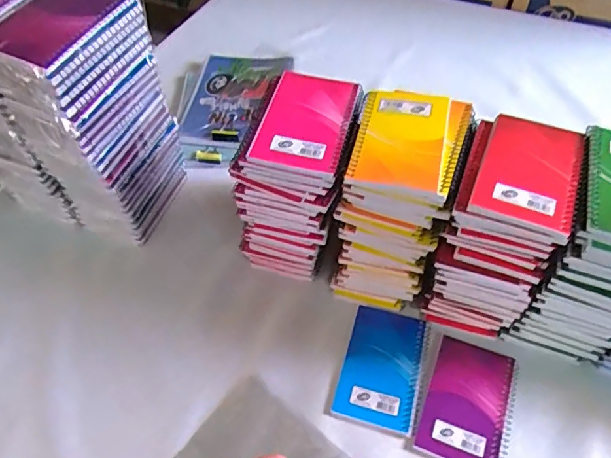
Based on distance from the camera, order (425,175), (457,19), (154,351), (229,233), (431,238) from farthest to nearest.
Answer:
(457,19)
(229,233)
(154,351)
(431,238)
(425,175)

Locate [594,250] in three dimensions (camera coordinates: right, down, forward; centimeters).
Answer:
(24.2, 1.8, 41.8)

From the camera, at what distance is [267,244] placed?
1.995 feet

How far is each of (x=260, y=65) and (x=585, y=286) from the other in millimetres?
657

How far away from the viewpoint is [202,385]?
1.758 ft

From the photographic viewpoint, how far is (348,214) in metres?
0.511

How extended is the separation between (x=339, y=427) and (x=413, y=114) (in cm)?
32.3

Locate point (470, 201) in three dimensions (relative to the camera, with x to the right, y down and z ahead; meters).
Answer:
(0.142, -0.023, 0.428)

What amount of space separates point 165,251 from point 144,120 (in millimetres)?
171

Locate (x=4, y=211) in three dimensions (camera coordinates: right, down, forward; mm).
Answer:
(-416, -25, 691)

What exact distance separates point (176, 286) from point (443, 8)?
0.827 meters

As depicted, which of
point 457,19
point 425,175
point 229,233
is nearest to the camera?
point 425,175

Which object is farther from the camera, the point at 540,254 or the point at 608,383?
the point at 608,383

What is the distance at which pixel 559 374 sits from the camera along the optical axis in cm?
54.0

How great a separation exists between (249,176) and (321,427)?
264 mm

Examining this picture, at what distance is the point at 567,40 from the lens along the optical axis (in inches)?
38.32

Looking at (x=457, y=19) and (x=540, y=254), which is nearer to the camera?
(x=540, y=254)

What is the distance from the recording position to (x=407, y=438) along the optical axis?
0.501m

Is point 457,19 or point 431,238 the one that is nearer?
point 431,238

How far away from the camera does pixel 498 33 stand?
0.986 metres

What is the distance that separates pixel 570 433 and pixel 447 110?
345mm

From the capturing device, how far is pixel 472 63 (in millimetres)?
927

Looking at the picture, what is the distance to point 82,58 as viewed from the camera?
45.3 centimetres
